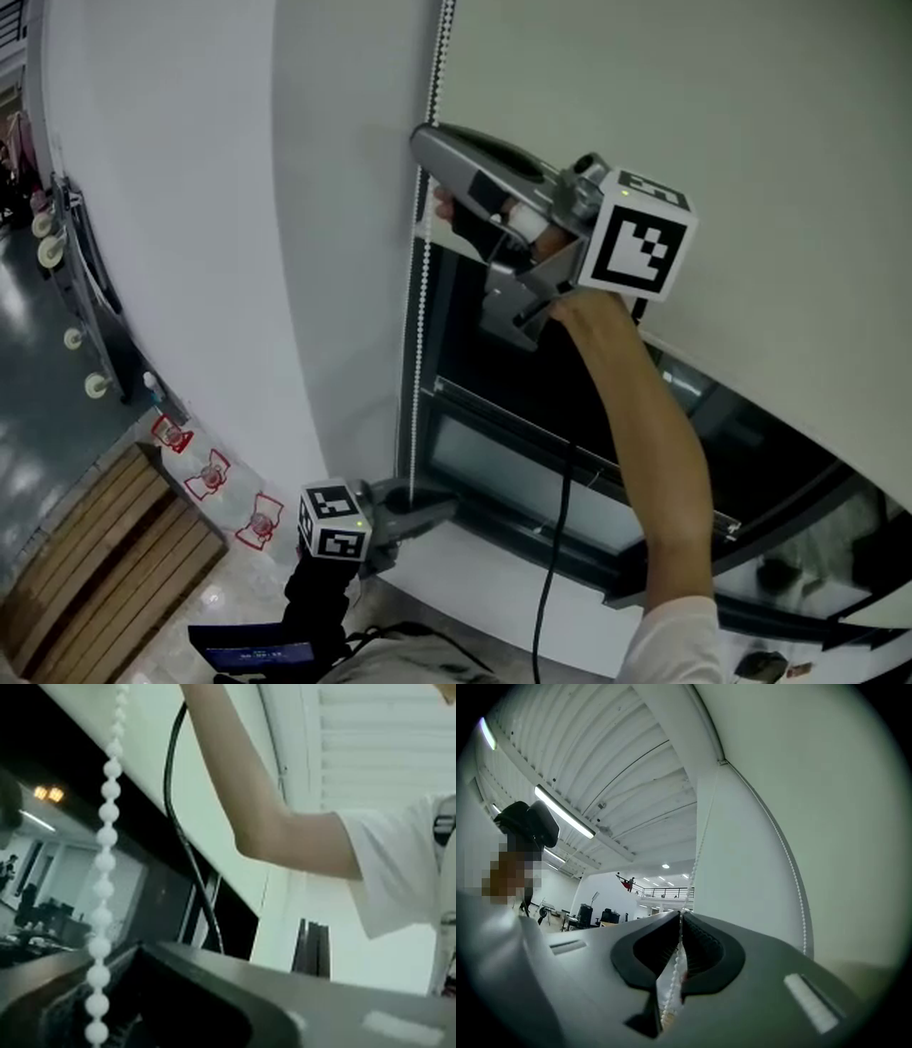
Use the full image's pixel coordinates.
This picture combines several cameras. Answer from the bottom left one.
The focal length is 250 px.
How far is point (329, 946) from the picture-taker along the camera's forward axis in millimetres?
2872

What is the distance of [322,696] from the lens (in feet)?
4.874

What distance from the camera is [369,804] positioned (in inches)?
96.44

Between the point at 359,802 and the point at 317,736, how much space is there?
3.460ft

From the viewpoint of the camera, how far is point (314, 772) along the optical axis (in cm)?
199.7

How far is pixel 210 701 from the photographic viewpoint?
0.273 meters

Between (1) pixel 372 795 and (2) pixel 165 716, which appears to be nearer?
(2) pixel 165 716

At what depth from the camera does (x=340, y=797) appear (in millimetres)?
2439

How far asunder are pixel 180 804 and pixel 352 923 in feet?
10.144

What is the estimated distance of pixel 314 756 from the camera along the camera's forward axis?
1846 millimetres

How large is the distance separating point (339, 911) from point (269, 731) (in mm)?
2390

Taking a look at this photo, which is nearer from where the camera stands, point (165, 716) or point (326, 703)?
point (165, 716)

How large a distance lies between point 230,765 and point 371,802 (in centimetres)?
256.7

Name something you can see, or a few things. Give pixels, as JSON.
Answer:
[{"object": "chain", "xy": [109, 812]}]

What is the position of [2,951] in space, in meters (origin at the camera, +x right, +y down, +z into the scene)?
(-0.276, 0.128, 0.240)

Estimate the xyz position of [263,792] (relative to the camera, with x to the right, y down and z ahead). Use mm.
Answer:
(51, -96, 338)

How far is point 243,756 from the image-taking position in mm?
314
